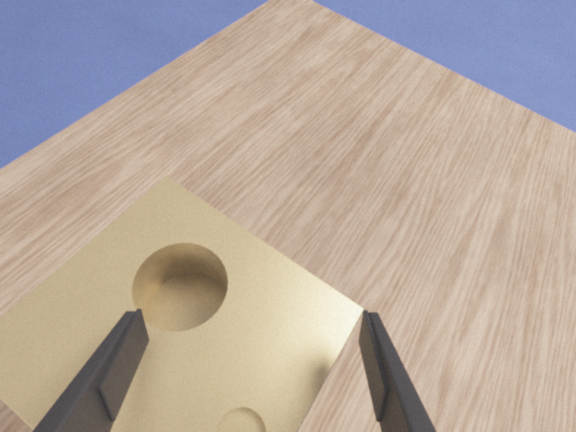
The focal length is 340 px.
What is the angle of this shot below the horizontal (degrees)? 58 deg.
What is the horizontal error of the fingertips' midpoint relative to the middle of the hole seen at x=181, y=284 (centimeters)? 3 cm.
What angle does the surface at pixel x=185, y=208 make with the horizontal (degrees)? 0 deg.
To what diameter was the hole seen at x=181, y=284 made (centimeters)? 4 cm.
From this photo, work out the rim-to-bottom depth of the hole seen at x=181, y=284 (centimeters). 3 cm.
